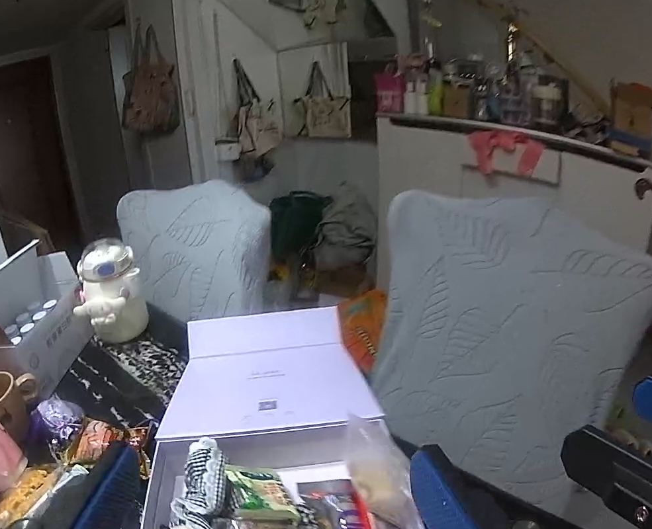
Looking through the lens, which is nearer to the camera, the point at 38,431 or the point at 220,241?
the point at 38,431

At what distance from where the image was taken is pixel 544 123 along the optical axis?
1394mm

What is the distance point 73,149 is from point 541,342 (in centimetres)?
382.6

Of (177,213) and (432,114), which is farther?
(432,114)

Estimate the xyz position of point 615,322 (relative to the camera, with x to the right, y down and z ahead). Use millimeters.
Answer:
(407, 58, 458)

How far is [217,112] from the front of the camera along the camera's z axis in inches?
73.94

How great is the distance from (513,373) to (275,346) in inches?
13.91

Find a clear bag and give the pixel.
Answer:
(372,471)

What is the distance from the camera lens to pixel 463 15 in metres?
1.60

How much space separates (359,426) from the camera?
346mm

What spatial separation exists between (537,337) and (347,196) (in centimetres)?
173.6

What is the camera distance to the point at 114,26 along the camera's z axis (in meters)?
2.33

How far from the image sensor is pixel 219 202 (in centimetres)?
67.8

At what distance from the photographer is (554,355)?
51.0cm

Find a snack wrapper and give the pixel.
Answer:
[104,438]

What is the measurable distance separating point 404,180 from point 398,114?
0.29 meters

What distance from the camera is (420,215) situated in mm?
618

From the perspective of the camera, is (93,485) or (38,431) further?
(38,431)

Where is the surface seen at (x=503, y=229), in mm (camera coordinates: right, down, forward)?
(274, -63, 586)

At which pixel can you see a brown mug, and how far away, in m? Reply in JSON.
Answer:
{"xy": [7, 398], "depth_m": 0.357}

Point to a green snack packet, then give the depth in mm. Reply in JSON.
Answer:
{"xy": [263, 491], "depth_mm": 298}
